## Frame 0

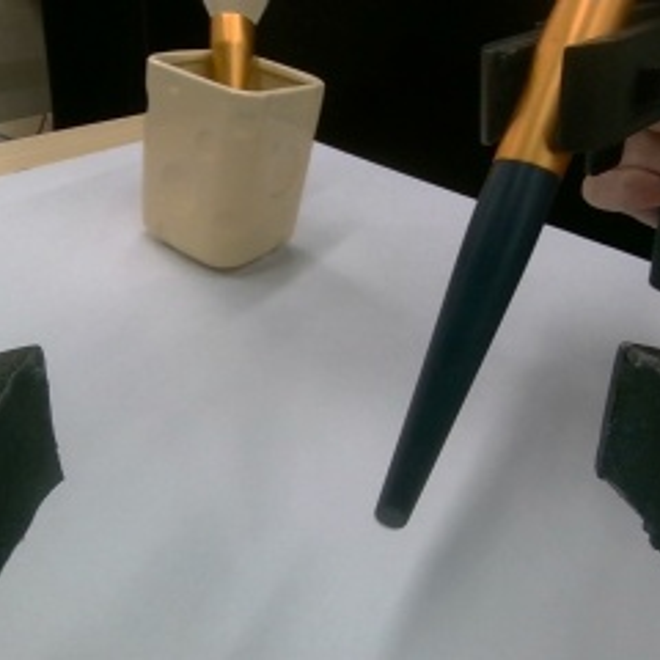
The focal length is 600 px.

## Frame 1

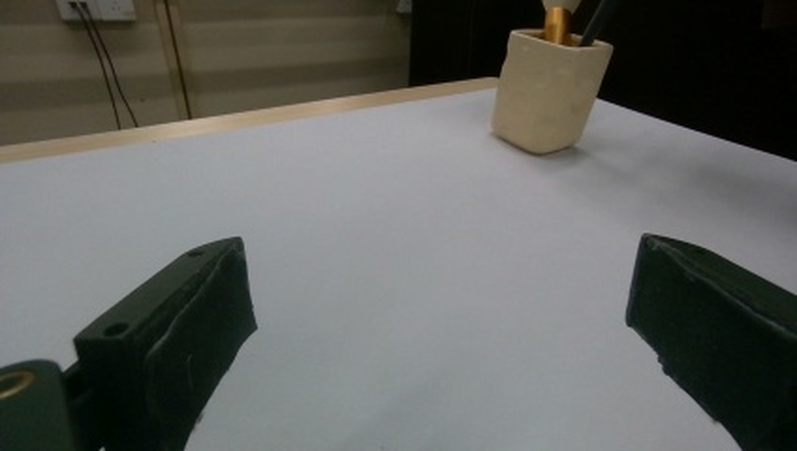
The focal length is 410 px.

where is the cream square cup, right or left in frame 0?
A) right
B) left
B) left
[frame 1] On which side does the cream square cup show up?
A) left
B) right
B) right
